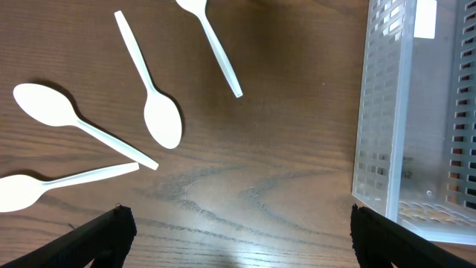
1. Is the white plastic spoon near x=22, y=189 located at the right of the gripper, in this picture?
no
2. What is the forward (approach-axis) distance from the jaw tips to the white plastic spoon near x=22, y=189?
About 0.143 m.
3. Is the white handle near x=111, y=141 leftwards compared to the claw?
yes
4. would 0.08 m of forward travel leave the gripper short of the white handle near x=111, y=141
yes
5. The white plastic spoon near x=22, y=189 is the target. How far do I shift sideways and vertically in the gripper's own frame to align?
Left 0.245 m and down 0.101 m.
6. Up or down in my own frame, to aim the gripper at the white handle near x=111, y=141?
Down.
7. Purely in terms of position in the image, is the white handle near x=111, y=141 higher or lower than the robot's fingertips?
Higher.
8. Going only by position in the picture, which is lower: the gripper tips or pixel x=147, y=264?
Pixel x=147, y=264.
